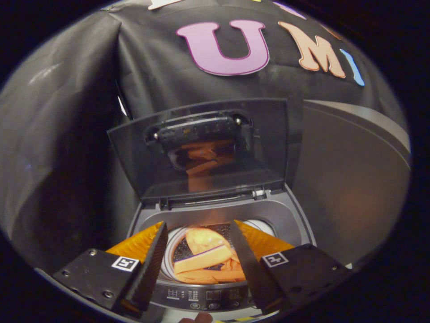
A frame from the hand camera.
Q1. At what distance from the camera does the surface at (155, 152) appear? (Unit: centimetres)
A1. 25.5 centimetres

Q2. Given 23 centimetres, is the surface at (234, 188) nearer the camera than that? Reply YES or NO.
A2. NO

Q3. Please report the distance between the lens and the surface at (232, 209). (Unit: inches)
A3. 11.8 inches

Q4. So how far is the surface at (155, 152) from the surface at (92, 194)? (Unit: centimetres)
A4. 18.6 centimetres

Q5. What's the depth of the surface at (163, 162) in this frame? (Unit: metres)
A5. 0.267 metres

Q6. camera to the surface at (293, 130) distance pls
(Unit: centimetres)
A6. 48.0 centimetres

